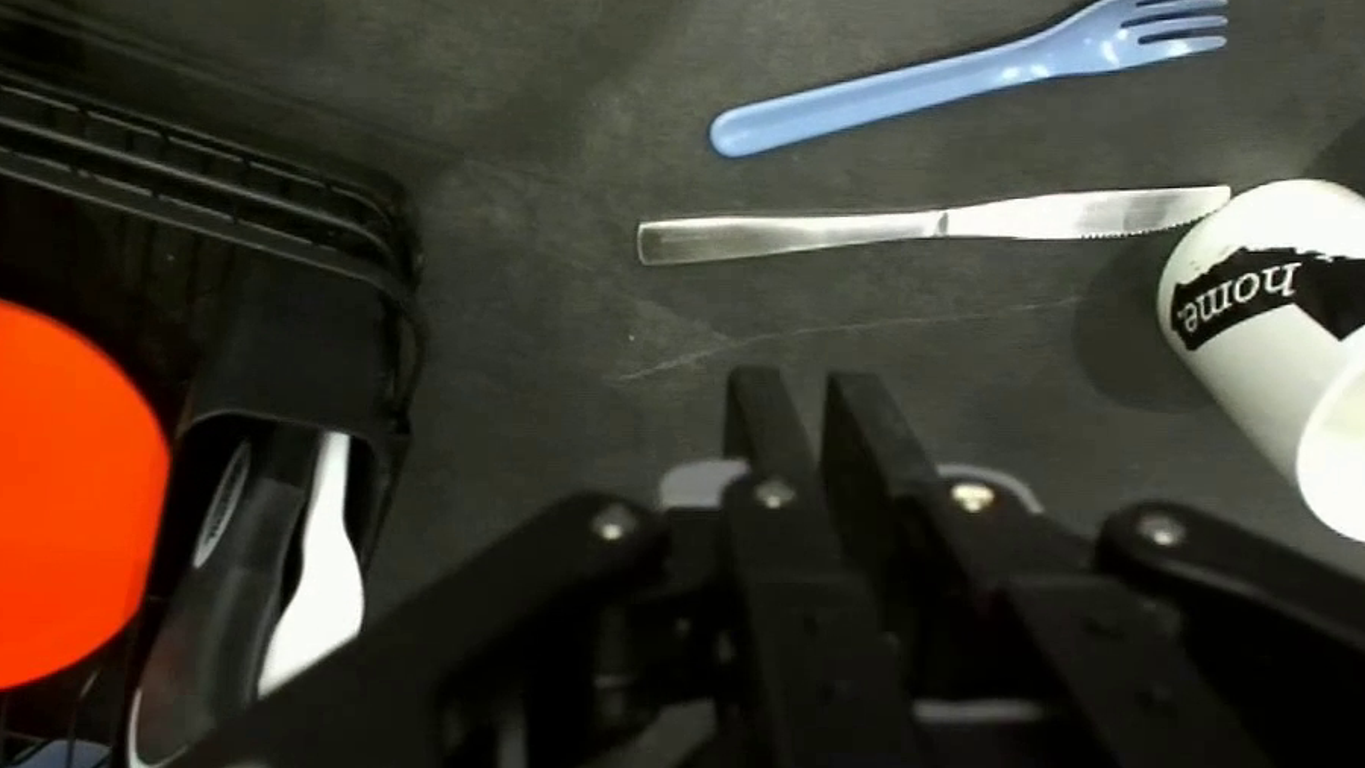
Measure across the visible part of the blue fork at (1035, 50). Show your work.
Real size ≈ 17.8 cm
Edge pixels: (712, 126), (1225, 6)
Size in pixels = sqrt((1225 - 712)^2 + (126 - 6)^2) = 527 px
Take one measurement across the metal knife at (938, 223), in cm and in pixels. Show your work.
Real size ≈ 21.7 cm
Edge pixels: (639, 243), (1219, 206)
Size in pixels = sqrt((1219 - 639)^2 + (243 - 206)^2) = 581 px
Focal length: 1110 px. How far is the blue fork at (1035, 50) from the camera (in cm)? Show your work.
Depth = focal length * real size / size in pixels = 1110 * 17.8 / 527 = 37.5 cm
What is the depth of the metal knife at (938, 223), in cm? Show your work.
Depth = focal length * real size / size in pixels = 1110 * 21.7 / 581 = 41.5 cm
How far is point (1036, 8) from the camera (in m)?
0.38
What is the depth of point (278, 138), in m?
0.41
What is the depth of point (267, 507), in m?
0.31
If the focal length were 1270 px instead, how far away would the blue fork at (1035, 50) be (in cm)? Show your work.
Depth = focal length * real size / size in pixels = 1270 * 17.8 / 527 = 42.9 cm
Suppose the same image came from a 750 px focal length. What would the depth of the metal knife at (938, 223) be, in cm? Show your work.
Depth = focal length * real size / size in pixels = 750 * 21.7 / 581 = 28.0 cm
